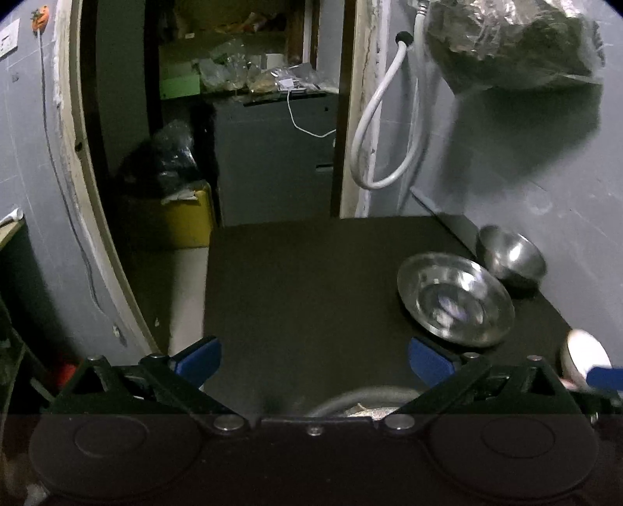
Input: i need the depth for point (189, 287)
Output: 141.1 cm
Input: what is distance between the dark counter at pixel (304, 280) and the steel plate at pixel (454, 299)
Output: 19.6 cm
Input: Report the depth value at the dark counter at pixel (304, 280).
Output: 36.2 cm
Input: Need depth of the steel bowl at pixel (512, 253) from the camera.
Output: 38.4 cm
Input: Tell me if the steel plate at pixel (454, 299) is beyond 79 cm from the camera. (Y/N)
Output: N
Input: Find which of point (180, 108) and point (325, 447) lies farther from the camera.
Output: point (180, 108)
